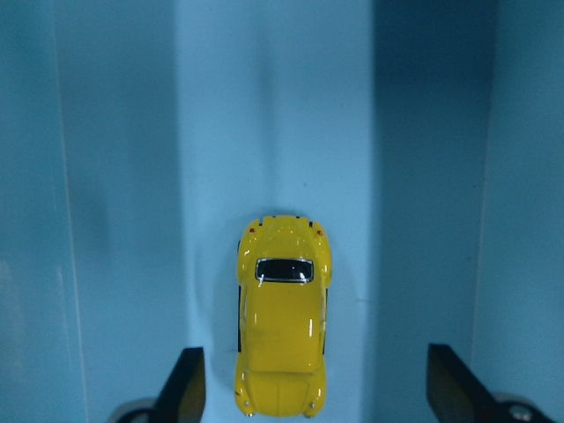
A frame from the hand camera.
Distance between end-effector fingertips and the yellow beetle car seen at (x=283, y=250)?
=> approx. 59 mm
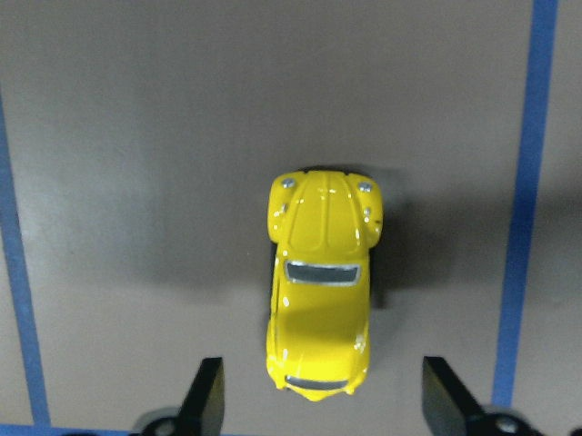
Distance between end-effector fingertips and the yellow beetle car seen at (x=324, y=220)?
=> approx. 58 mm
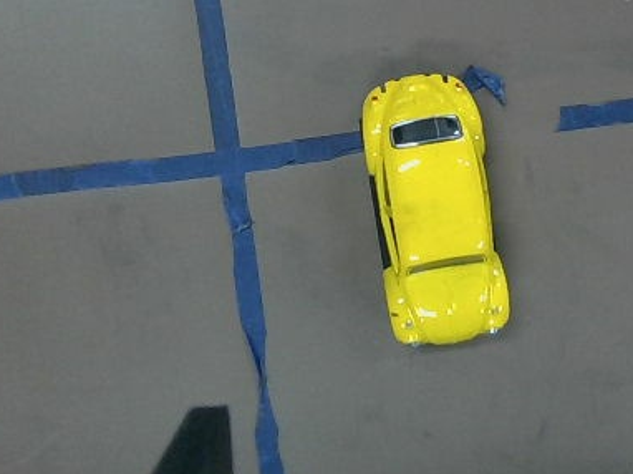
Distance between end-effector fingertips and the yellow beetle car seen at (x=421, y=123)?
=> approx. 142 mm
